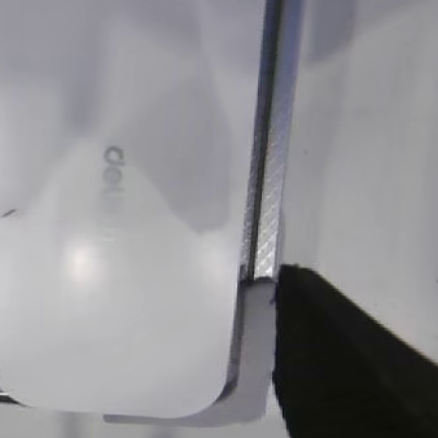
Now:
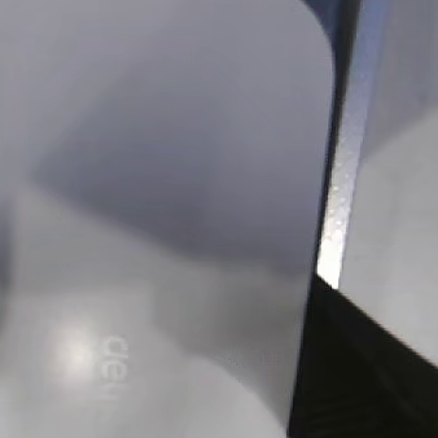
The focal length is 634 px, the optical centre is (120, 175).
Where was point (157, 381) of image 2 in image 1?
[145, 191]
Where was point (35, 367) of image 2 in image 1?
[55, 177]
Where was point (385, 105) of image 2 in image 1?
[322, 21]
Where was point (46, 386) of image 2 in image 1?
[62, 194]
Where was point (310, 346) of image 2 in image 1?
on the gripper
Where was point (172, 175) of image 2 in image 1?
[159, 23]
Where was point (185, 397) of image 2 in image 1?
[166, 205]
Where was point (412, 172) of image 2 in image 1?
[345, 77]
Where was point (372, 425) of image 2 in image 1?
on the gripper
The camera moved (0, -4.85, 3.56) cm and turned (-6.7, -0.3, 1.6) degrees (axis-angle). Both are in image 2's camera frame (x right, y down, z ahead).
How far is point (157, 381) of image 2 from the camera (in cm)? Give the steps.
Same point in image 1: (145, 191)
Lens distortion: small
With the camera's turn undone = (145, 191) rotated by (6.7, 0.3, -1.6) degrees = (148, 116)
Shift in y = 116 − 381 = -265 px
Pixels from centre = 116 − 175 = -59 px
Depth = (focal length × move down − pixels from centre × move ahead) ÷ shift = (634 × (-4.85) − (-59) × 3.56) ÷ (-265) = (-3074.9 − (-210.04)) ÷ (-265) = -2864.86 ÷ (-265) = 10.8 cm
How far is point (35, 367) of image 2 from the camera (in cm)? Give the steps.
Same point in image 1: (55, 177)
Lens distortion: small
With the camera's turn undone = (55, 177) rotated by (6.7, 0.3, -1.6) degrees = (57, 104)
Shift in y = 104 − 367 = -263 px
Pixels from centre = 104 − 175 = -71 px
Depth = (focal length × move down − pixels from centre × move ahead) ÷ shift = (634 × (-4.85) − (-71) × 3.56) ÷ (-263) = (-3074.9 − (-252.76)) ÷ (-263) = -2822.14 ÷ (-263) = 10.7 cm
